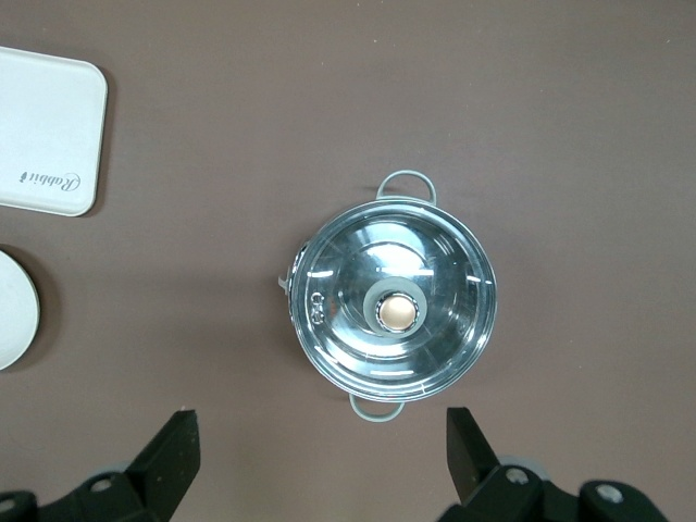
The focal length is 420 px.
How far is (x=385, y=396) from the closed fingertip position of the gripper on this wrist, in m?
0.37

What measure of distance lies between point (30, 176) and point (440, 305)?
61.9 cm

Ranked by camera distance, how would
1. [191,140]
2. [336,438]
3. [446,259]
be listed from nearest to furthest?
[446,259] → [191,140] → [336,438]

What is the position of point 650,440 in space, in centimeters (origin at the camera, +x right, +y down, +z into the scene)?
(46.3, 27.5, 64.3)

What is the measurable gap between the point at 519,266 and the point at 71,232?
2.182ft

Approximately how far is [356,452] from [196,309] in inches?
12.93

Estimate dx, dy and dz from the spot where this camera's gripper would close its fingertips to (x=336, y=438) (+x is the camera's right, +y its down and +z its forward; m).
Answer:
(-0.011, 0.211, 0.482)

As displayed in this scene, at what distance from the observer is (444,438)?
2.111 feet

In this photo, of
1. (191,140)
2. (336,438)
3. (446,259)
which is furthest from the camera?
(336,438)

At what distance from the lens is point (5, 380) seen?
2.101ft

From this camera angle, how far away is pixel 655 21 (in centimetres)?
58.6

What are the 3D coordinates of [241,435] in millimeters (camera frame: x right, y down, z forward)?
(-168, 266, 646)

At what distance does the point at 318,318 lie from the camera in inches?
20.76

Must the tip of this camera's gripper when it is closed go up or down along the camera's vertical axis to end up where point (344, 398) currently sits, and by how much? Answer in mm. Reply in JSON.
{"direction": "down", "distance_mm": 147}

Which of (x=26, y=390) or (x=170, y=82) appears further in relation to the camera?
(x=26, y=390)

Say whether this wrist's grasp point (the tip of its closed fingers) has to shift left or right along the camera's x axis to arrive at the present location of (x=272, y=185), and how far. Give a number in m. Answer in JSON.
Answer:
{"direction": "left", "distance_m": 0.103}

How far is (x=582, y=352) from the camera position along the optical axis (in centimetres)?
63.0

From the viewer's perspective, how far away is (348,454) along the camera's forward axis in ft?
2.12

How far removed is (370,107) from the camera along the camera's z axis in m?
0.60

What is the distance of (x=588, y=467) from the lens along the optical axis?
647 millimetres

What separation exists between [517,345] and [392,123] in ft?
1.24

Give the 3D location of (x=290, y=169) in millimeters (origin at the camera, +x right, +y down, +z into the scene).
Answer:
(-86, -135, 608)

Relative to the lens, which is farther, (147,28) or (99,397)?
(99,397)

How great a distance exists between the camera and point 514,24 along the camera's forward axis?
0.59 metres

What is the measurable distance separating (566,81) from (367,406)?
0.56 meters

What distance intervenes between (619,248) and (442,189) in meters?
0.28
